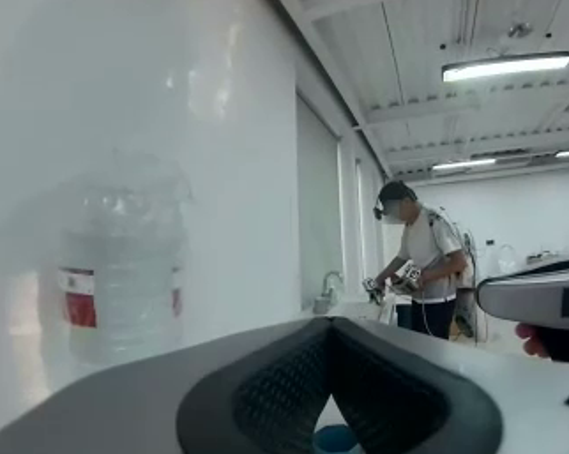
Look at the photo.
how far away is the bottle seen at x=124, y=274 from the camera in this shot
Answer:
roughly 45 centimeters
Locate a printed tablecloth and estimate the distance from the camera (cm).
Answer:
printed tablecloth not found
